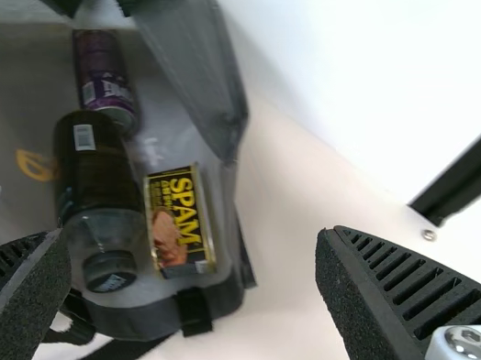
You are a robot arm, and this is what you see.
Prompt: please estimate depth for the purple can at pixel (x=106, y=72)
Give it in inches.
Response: ~14.0 in

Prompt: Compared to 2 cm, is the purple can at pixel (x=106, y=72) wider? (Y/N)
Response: Y

